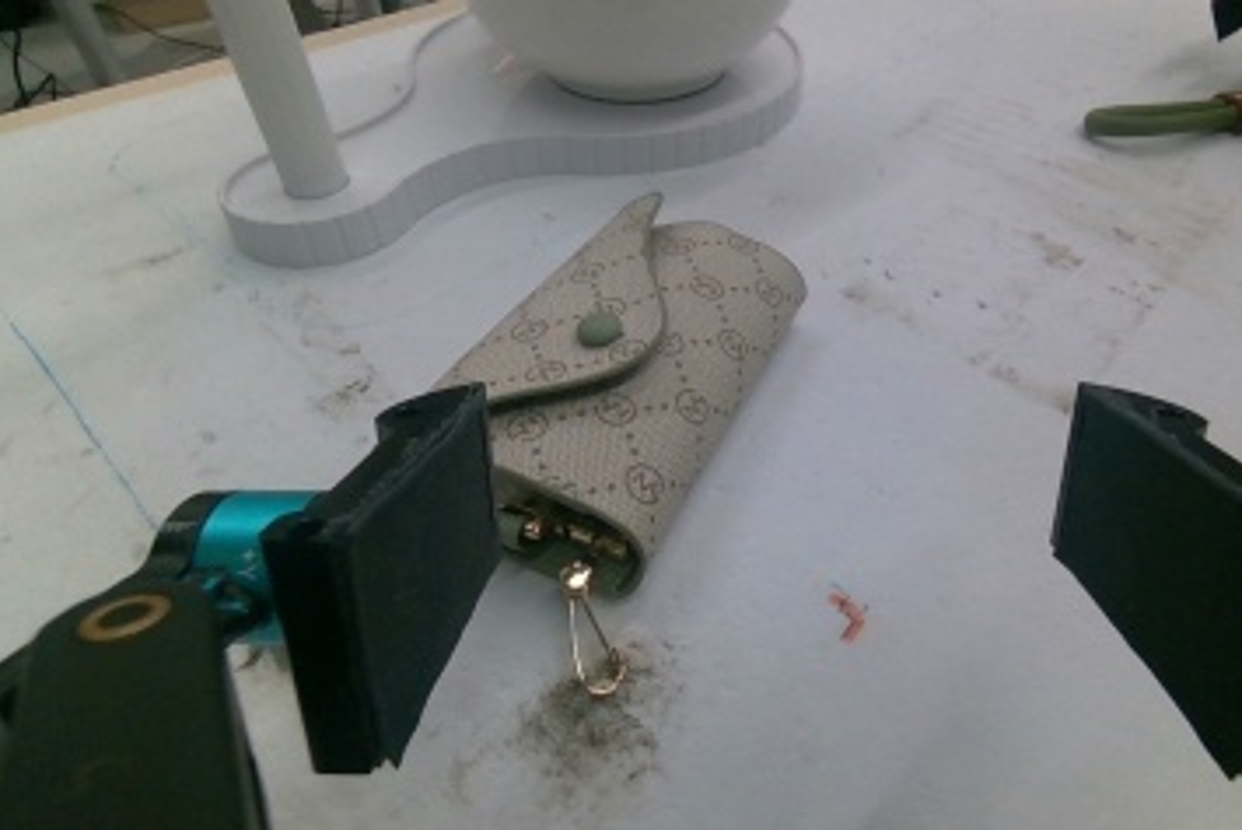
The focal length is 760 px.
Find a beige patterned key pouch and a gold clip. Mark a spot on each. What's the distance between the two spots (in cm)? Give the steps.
Beige patterned key pouch: pixel (621, 362), depth ≈ 16.2 cm
Gold clip: pixel (600, 688), depth ≈ 14.7 cm
Difference in the image plane ≈ 6.4 cm
Depth difference = 16.2 - 14.7 = 1.5 cm
Total distance = √(difference in the image plane² + depth difference²) = √(6.4² + 1.5²) = 6.6 cm
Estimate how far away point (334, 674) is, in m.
0.069
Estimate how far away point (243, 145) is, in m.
0.292
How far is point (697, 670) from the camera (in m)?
0.150
